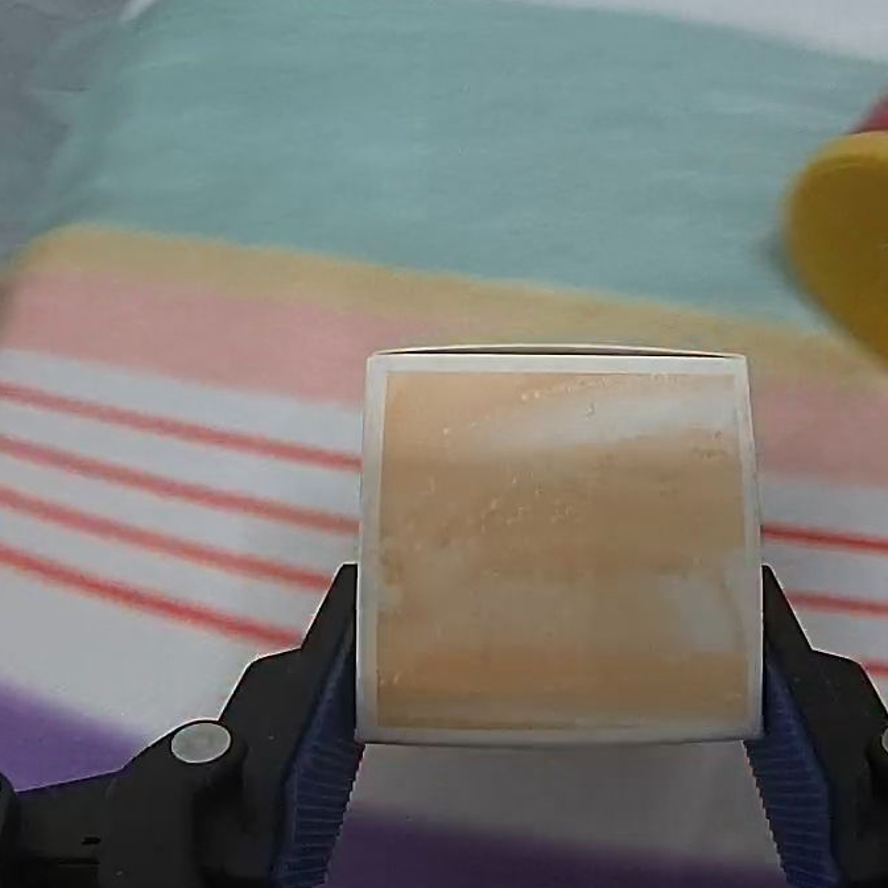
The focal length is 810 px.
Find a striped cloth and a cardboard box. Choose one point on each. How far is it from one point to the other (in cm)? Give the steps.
Striped cloth: pixel (447, 71), depth ≈ 19.0 cm
Cardboard box: pixel (557, 553), depth ≈ 9.7 cm
Difference in the image plane ≈ 10.1 cm
Depth difference = 19.0 − 9.7 = 9.3 cm
Straight-line distance = √(difference in the image plane² + depth difference²) = √(10.1² + 9.3²) = 13.7 cm
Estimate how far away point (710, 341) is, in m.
0.163
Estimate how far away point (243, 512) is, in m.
0.152
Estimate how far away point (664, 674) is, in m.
0.093
